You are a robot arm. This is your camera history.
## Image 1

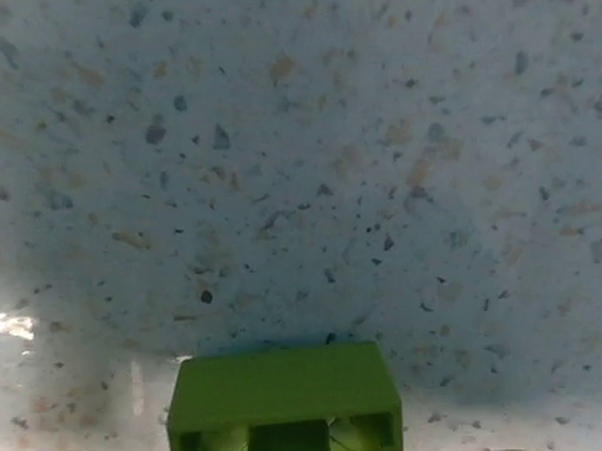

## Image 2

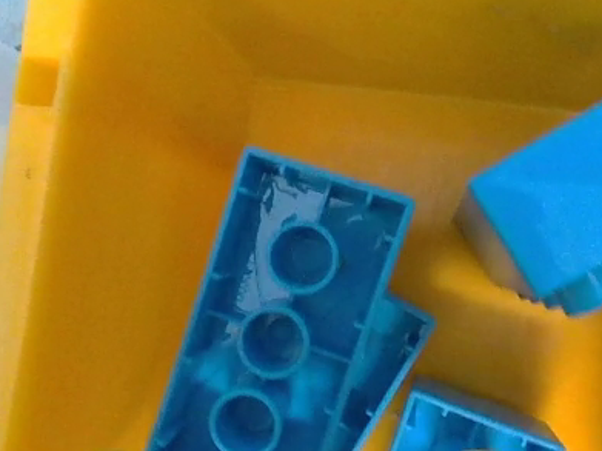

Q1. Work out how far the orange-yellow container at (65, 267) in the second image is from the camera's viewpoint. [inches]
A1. Around 3.6 inches

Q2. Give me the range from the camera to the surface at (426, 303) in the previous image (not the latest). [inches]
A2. Around 4.0 inches

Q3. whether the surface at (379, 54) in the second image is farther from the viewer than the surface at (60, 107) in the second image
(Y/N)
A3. Y

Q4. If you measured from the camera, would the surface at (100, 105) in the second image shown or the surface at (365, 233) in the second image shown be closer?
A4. The surface at (100, 105) in the second image shown

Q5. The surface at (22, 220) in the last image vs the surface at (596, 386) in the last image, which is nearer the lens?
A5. The surface at (22, 220) in the last image

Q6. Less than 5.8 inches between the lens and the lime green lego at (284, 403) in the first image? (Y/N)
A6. Y

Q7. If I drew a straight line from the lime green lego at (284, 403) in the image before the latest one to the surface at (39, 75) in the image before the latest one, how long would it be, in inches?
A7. Around 2.3 inches

